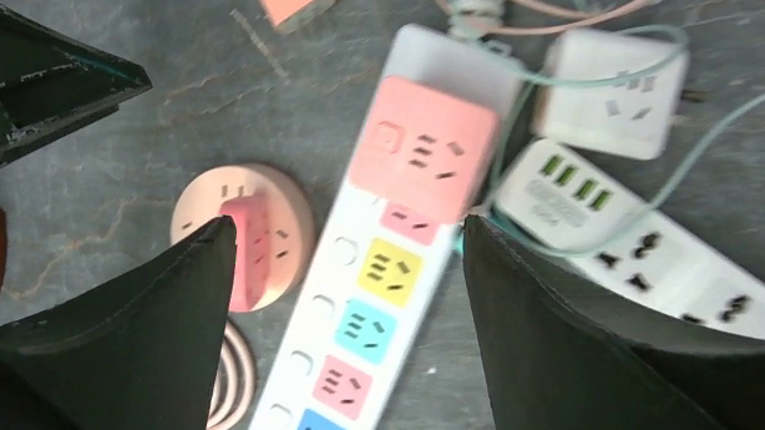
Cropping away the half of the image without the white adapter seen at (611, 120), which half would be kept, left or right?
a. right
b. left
a. right
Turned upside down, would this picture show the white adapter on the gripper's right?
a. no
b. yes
a. no
